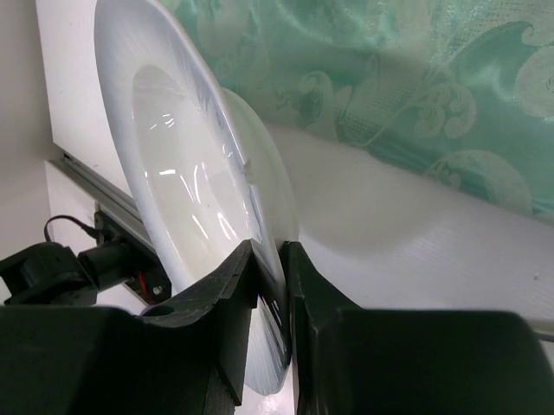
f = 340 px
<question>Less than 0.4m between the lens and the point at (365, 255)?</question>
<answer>yes</answer>
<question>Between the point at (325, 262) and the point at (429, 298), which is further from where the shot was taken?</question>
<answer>the point at (325, 262)</answer>
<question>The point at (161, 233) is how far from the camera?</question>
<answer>0.252m</answer>
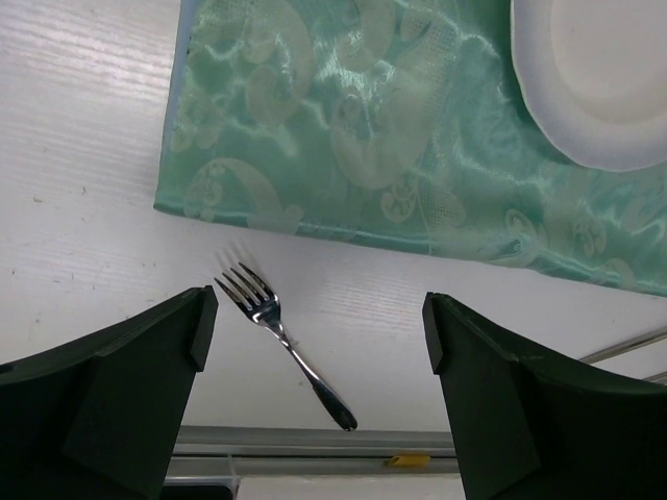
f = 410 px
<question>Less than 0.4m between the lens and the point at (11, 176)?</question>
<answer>yes</answer>
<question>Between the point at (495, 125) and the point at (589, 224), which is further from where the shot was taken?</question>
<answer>the point at (589, 224)</answer>
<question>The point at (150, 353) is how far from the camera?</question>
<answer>0.107m</answer>
